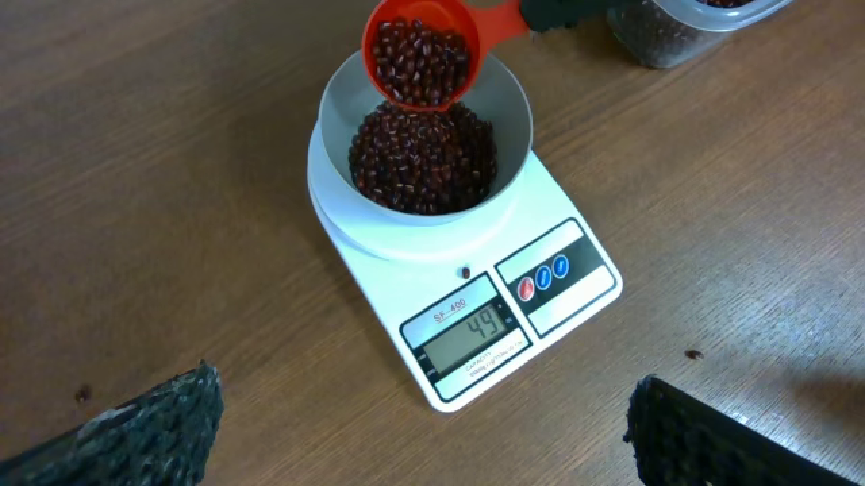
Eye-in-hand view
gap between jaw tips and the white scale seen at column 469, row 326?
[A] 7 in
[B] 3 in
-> A
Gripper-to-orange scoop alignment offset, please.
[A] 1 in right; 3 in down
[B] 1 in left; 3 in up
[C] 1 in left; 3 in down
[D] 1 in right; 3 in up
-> D
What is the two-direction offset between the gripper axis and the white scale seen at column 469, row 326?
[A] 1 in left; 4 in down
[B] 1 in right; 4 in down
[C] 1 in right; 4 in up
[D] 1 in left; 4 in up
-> B
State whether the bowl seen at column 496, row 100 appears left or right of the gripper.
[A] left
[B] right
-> B
